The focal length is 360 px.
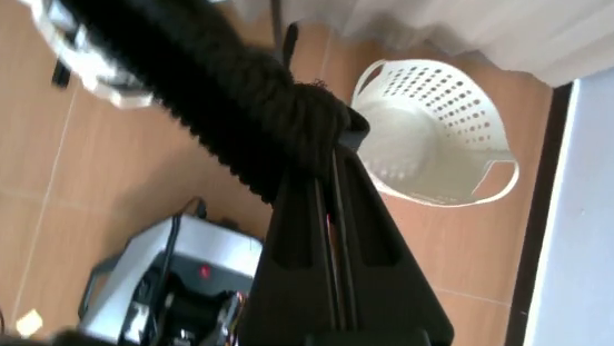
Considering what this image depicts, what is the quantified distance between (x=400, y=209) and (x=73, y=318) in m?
1.165

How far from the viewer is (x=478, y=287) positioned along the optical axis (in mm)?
1276

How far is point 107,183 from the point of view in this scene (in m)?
1.218

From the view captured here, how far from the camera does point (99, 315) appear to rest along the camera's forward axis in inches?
36.78

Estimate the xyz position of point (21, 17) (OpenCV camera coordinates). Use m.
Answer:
(-1.000, -0.547, 1.224)

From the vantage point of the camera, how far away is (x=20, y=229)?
1.192 metres

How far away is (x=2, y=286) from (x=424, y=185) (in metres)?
1.449

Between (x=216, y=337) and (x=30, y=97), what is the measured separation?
3.403 ft

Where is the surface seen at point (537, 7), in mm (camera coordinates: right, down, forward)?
(581, -417, 918)

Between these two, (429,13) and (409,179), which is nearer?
(429,13)

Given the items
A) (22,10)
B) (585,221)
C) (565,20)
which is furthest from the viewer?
(22,10)

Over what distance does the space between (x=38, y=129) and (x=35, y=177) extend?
0.166 metres

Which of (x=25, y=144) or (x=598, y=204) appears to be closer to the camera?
(x=598, y=204)

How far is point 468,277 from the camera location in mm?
1275

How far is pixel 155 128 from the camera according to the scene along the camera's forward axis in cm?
123.5

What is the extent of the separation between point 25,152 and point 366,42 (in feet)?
4.102

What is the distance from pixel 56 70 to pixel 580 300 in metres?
1.785

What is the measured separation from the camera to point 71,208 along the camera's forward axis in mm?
1207

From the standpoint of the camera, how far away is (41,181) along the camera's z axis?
1206 mm

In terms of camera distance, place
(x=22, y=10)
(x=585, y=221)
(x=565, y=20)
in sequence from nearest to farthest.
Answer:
1. (x=565, y=20)
2. (x=585, y=221)
3. (x=22, y=10)

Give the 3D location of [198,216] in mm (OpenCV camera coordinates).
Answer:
(-300, 121, 1008)

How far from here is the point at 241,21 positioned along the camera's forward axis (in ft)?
4.154
